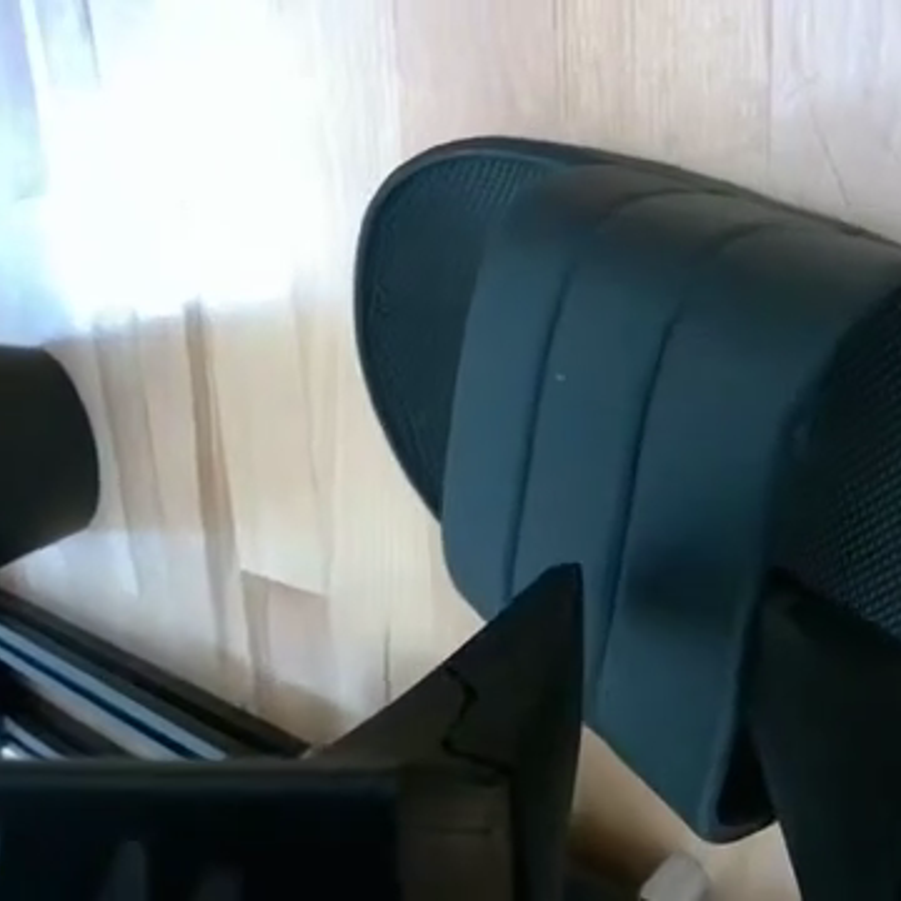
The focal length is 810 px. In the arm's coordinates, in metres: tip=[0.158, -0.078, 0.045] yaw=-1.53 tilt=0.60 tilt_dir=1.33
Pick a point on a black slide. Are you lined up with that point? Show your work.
Black slide: pixel (714, 401)
Spot straight below the gripper: (642, 599)
Offset right in the image ≈ 0.011 m
Offset up in the image ≈ 0.028 m
Image right, in the arm's axes = (cos(yaw), sin(yaw)) = (cos(-1.53), sin(-1.53)) = (0.041, -0.999)
Image up, in the arm's axes = (-sin(yaw), cos(yaw)) = (0.999, 0.041)
Move = offset right × image right + offset up × image up = 0.011 × (0.041, -0.999) + 0.028 × (0.999, 0.041) = (0.028, -0.010) m
Goal = tip + move = (0.158, -0.078) + (0.028, -0.010) = (0.186, -0.088) m
Distance to move = √(0.028² + (-0.010)²) = 0.030 m
Lined up (within 0.02 m)? 0.030 ≥ 0.02, so no
